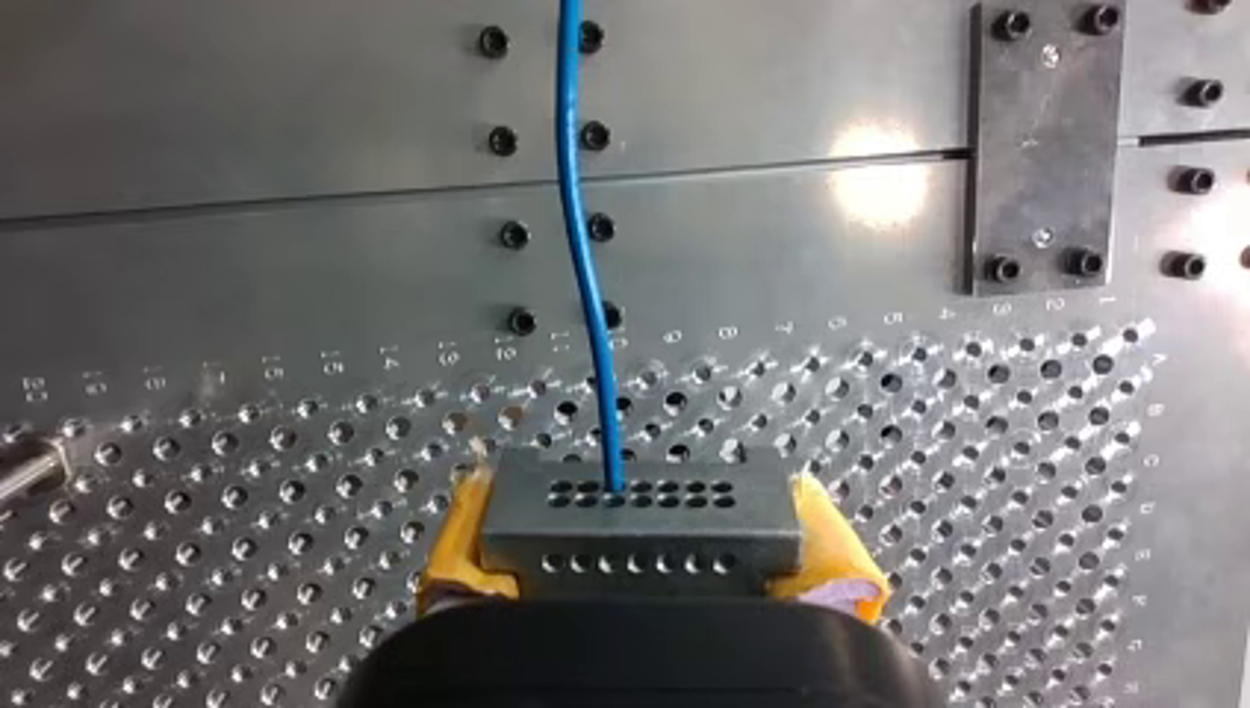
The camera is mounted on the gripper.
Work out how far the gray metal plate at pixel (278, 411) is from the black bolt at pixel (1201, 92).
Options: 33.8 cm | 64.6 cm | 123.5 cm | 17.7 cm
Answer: 33.8 cm
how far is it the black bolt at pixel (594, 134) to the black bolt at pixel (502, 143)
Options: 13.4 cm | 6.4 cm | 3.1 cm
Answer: 3.1 cm
